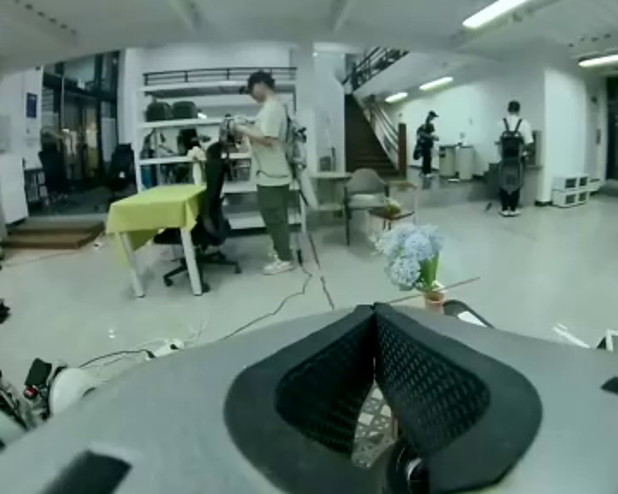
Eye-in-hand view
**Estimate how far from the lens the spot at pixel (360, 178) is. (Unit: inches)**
Depth: 111.7 in.

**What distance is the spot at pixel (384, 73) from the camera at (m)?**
4.496 m, roughly.

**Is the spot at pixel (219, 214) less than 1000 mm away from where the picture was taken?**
No

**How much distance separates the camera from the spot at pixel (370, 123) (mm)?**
Depth: 5558 mm.

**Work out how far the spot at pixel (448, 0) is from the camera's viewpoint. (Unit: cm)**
The depth is 184.8 cm.

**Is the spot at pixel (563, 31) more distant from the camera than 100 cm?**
Yes

